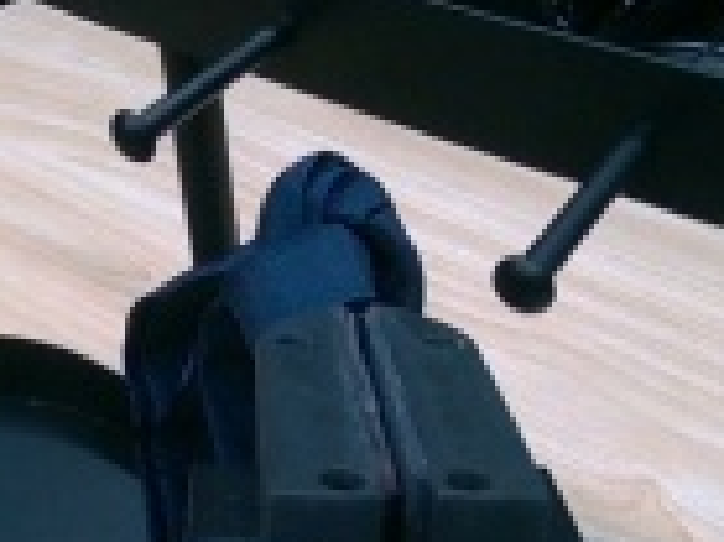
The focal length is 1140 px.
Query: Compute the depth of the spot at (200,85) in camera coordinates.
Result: 18.7 centimetres
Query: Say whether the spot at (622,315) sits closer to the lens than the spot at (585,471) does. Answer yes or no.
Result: no
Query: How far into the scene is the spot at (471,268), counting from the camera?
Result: 44.9 centimetres
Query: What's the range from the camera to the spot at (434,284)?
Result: 44.2 centimetres
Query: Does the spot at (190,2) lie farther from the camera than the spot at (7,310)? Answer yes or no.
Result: no
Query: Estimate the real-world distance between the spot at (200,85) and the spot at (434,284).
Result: 26.3 centimetres
